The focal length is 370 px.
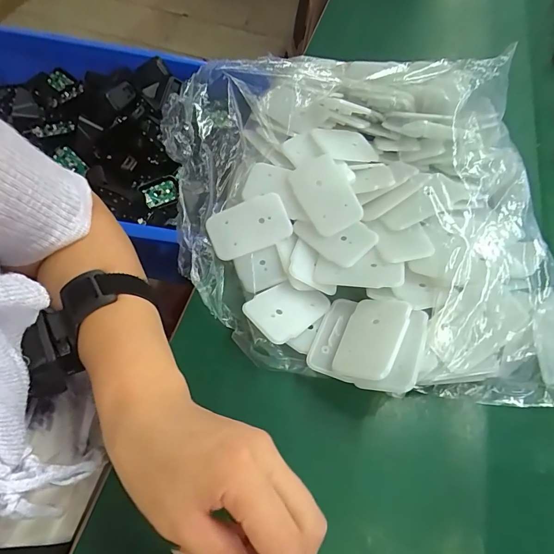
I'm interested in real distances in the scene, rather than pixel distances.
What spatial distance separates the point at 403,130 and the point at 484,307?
0.20 meters

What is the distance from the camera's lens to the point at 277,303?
0.29m

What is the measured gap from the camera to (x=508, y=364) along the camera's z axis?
0.26 m

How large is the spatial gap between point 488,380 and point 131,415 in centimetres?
24.7

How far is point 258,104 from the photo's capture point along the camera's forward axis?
0.34 m

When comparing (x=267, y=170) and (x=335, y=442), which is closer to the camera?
(x=335, y=442)

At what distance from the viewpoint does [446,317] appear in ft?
0.84

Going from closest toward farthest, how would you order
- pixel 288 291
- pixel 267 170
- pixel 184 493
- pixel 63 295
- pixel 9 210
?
pixel 184 493
pixel 9 210
pixel 63 295
pixel 288 291
pixel 267 170

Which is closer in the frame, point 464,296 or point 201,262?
point 464,296

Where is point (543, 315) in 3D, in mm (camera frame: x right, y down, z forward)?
(187, 27, 259)

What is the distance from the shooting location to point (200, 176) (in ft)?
1.03

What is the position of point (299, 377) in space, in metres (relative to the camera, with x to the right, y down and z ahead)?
(0.017, 0.077, 0.284)

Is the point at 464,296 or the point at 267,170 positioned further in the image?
the point at 267,170

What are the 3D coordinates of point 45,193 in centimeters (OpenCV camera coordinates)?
(-15.3, -5.5, 24.3)

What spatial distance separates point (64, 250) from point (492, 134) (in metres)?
0.39

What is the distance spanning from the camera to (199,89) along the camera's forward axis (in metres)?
0.31

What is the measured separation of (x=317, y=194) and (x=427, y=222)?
93mm

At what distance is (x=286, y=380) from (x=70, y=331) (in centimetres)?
15.8

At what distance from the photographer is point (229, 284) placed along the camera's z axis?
1.026ft

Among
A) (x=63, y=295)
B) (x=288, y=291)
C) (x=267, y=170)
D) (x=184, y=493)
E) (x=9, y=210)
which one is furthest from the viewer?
(x=267, y=170)

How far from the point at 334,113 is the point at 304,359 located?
240 mm

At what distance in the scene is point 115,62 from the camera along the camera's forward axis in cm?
64.4

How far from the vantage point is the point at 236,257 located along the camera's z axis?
31.3 cm
